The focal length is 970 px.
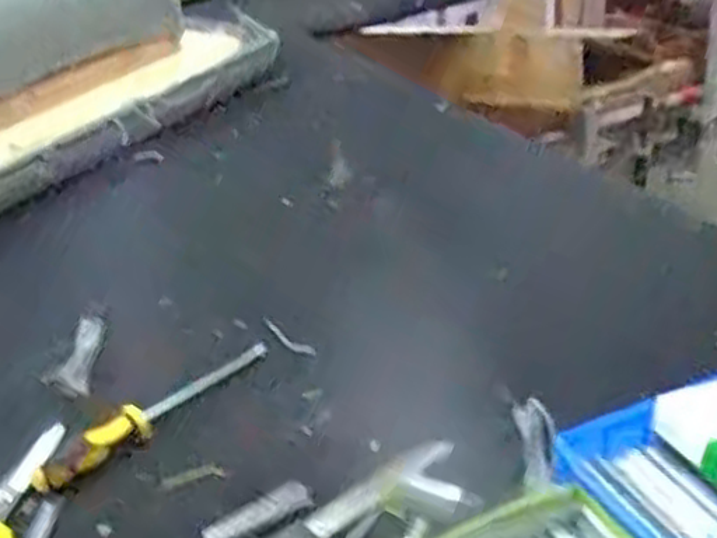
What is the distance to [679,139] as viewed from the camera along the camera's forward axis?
2.361 meters

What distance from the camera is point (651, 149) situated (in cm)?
231.2

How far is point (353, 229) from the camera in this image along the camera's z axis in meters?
1.316

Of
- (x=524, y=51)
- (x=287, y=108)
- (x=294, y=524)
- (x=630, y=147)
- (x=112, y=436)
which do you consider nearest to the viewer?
(x=294, y=524)

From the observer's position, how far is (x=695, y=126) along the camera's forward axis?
2589 millimetres

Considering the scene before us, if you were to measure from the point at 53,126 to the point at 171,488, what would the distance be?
0.669 metres

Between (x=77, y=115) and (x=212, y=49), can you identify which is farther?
(x=212, y=49)

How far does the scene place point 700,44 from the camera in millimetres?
2492

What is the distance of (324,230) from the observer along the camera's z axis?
4.334 ft

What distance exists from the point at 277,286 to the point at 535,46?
104.0cm

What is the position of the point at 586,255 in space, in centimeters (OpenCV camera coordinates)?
(28.0, -1.6, 120.6)

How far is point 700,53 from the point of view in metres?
2.491

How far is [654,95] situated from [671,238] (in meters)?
1.546

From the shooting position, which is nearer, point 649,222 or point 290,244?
point 649,222

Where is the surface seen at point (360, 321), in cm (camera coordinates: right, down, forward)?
(0.3, 7.4, 135.9)

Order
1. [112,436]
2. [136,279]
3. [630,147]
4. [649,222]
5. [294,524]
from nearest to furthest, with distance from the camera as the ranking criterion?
1. [294,524]
2. [112,436]
3. [649,222]
4. [136,279]
5. [630,147]

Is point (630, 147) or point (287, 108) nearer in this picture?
point (287, 108)

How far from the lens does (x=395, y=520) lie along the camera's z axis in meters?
0.710

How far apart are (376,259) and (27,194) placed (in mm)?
469

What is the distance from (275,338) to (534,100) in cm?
137.2

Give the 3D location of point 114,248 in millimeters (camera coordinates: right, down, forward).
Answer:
(-314, -26, 1231)

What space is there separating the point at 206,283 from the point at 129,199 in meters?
0.153

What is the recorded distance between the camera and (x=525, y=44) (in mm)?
2091
